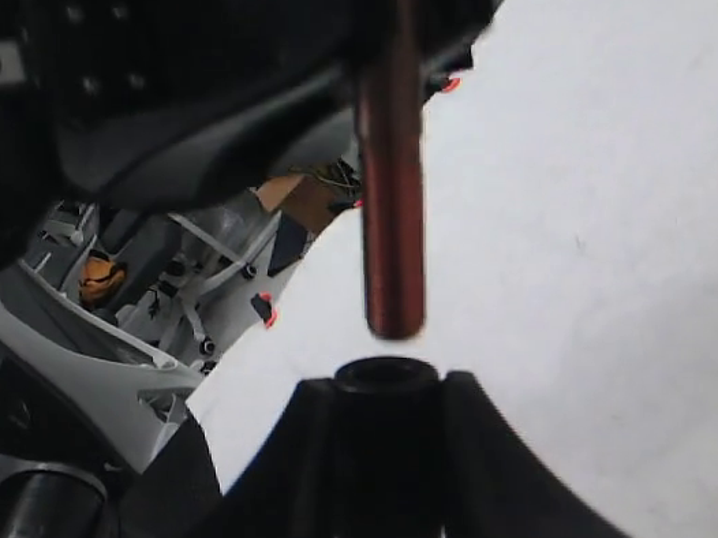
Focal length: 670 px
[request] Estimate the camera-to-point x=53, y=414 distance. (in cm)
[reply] 104.7 centimetres or so.
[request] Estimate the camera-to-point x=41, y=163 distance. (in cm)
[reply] 15.5 centimetres or so.
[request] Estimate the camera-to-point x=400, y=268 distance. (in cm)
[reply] 9.7 centimetres or so.
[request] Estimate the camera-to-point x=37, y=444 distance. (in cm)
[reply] 109.7 centimetres or so.
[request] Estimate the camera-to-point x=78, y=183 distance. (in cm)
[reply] 12.9 centimetres or so.
